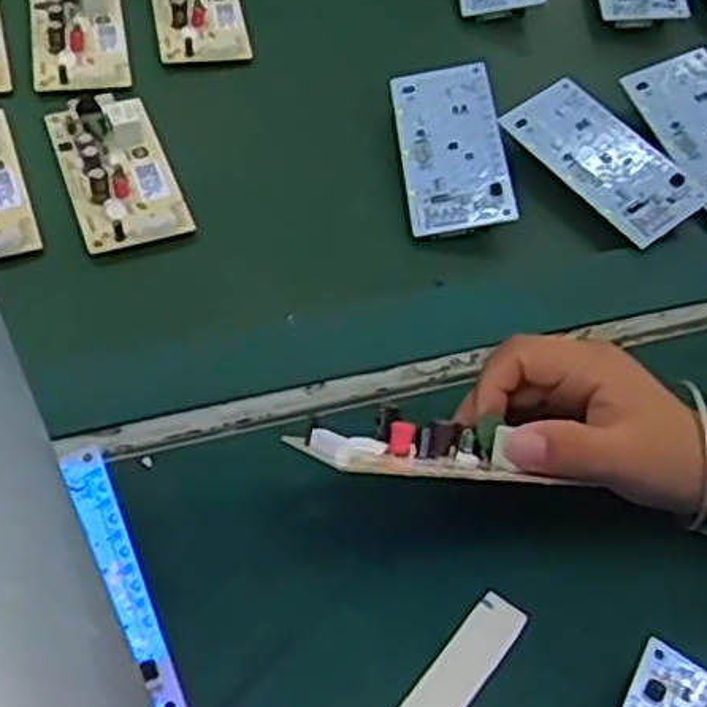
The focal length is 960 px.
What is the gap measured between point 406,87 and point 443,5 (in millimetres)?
116

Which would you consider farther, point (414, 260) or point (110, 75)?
point (110, 75)

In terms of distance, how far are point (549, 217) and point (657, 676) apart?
0.24 meters

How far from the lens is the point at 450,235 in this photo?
0.51 metres

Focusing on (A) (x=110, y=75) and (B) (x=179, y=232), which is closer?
(B) (x=179, y=232)

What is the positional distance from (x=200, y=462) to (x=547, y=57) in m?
0.38

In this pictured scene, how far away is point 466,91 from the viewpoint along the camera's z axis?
0.55 meters

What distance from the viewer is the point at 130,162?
1.713ft

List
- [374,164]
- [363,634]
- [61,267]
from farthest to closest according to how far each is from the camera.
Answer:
[374,164]
[61,267]
[363,634]

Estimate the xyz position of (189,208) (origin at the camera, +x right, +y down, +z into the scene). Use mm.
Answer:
(-86, -76, 504)

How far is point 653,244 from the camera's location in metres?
0.51

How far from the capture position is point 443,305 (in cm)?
49.5

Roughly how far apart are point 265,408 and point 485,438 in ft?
0.35

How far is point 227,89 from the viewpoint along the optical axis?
57.7cm

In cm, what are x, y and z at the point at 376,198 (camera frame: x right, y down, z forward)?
(1.2, -8.4, 52.2)

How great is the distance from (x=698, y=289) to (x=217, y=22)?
13.02 inches

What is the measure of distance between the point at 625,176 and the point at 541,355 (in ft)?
0.62

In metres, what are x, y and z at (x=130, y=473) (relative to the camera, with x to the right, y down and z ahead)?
(-0.095, 0.051, 0.415)

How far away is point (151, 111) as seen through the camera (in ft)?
1.79

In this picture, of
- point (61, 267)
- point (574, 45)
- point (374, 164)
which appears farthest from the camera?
point (574, 45)

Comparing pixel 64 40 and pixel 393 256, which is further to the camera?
pixel 64 40

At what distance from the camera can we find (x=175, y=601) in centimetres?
39.1

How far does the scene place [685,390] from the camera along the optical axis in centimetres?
40.3
